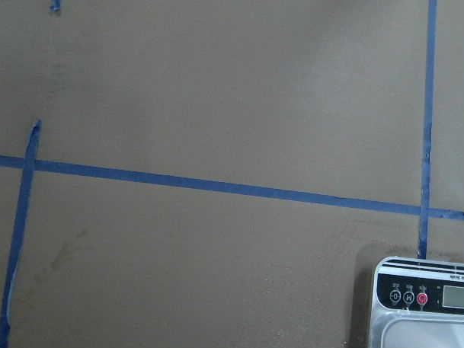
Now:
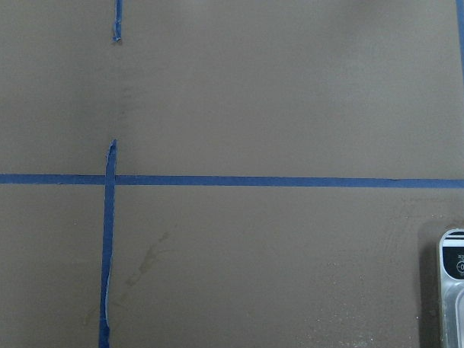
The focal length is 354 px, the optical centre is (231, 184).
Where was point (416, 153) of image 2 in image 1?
[365, 172]
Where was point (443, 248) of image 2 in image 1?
[379, 275]
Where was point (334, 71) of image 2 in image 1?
[291, 75]
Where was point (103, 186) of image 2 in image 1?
[20, 170]
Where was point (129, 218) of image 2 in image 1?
[45, 208]
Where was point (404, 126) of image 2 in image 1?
[357, 142]
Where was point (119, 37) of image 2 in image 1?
[57, 7]
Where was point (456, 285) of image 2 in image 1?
[386, 314]
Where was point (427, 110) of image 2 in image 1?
[383, 128]
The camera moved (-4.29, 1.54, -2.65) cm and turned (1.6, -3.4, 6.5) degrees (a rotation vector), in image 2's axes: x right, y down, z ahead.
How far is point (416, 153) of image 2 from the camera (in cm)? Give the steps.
Same point in image 1: (365, 172)
Lens distortion: small
Without the rotation = (365, 172) rotated by (-1.6, 3.4, -6.5) degrees = (388, 165)
Disparity in x = 388 - 416 = -28 px
Pixels from centre = 388 - 231 = 157 px
Depth = (focal length · move right - pixels from centre · move ahead) / disparity = (354 · (-4.29) - 157 · (-2.65)) / (-28) = (-1518.66 - (-416.05)) / (-28) = -1102.61 / (-28) = 39.4 cm
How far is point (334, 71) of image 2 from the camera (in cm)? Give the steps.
Same point in image 1: (291, 75)
Lens distortion: small
Without the rotation = (291, 75) rotated by (-1.6, 3.4, -6.5) degrees = (300, 77)
Disparity in x = 300 - 334 = -34 px
Pixels from centre = 300 - 231 = 69 px
Depth = (focal length · move right - pixels from centre · move ahead) / disparity = (354 · (-4.29) - 69 · (-2.65)) / (-34) = (-1518.66 - (-182.85)) / (-34) = -1335.81 / (-34) = 39.3 cm
